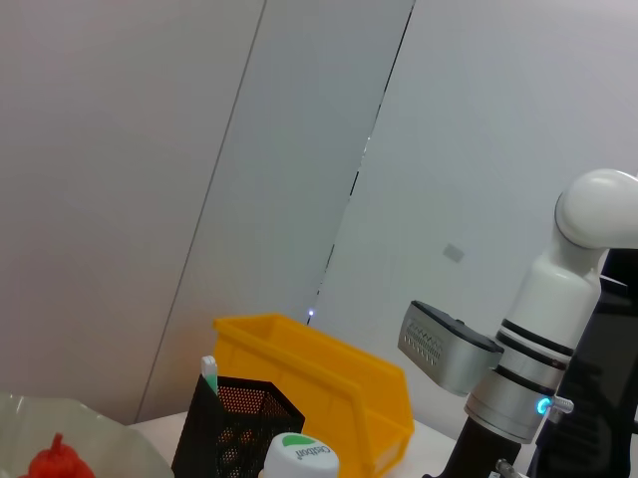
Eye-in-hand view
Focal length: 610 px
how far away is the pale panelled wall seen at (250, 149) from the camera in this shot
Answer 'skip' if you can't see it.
I'd estimate 70.7 centimeters.
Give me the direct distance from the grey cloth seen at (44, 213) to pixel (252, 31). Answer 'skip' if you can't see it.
skip
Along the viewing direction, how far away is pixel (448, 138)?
About 95.8 centimeters.
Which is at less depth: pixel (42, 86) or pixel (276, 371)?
Pixel (42, 86) is nearer.
